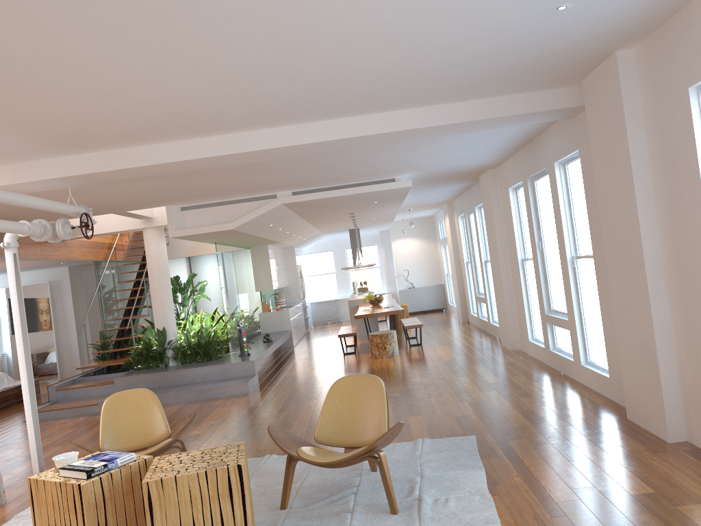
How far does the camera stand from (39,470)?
18.4 feet

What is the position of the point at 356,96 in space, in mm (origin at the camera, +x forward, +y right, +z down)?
(4584, 44, -1259)

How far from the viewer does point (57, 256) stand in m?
9.58

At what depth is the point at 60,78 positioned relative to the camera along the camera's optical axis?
11.3 ft

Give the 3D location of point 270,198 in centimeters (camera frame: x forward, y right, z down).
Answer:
(854, -113, -90)

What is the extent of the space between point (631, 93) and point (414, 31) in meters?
1.85

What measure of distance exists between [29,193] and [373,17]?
4.61 metres

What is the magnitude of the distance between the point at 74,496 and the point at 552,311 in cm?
563

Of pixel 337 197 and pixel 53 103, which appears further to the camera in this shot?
pixel 337 197

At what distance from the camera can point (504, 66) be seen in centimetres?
432

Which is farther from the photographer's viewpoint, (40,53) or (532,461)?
(532,461)

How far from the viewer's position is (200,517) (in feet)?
10.8

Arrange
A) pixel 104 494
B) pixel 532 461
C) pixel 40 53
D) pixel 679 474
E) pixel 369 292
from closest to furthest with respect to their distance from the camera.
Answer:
pixel 40 53
pixel 104 494
pixel 679 474
pixel 532 461
pixel 369 292

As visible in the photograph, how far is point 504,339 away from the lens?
943 cm

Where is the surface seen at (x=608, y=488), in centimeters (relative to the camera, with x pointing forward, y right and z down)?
(365, 155, 135)

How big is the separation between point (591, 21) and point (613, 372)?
3.19 m

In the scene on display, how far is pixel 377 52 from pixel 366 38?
26 centimetres

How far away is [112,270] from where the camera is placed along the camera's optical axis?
38.8 ft

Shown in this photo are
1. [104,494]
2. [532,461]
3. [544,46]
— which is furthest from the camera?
[532,461]

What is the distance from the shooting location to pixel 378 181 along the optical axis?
27.9 ft

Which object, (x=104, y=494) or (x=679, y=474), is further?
(x=679, y=474)

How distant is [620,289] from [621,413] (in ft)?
3.74

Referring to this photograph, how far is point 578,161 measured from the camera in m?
5.98
